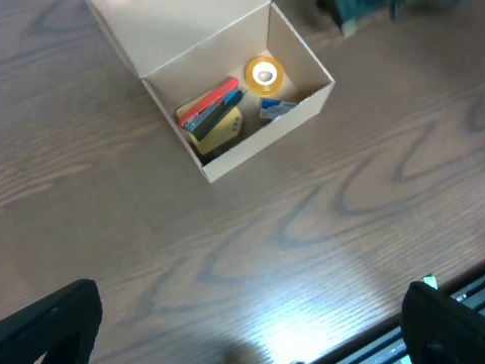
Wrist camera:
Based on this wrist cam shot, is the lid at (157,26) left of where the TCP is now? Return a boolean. true
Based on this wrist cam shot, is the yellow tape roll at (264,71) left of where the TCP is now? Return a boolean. false
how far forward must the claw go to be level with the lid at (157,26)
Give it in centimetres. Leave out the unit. 38.4
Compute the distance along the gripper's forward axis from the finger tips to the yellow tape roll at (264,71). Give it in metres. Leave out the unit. 0.441
